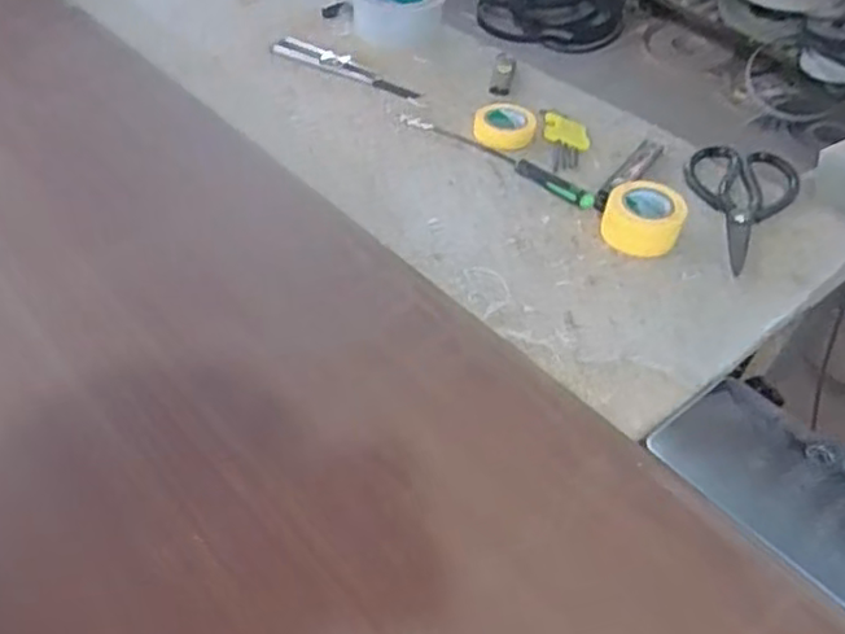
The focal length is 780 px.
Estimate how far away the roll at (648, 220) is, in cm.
69.7
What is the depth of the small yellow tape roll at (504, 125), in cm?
81.1
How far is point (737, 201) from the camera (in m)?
0.725
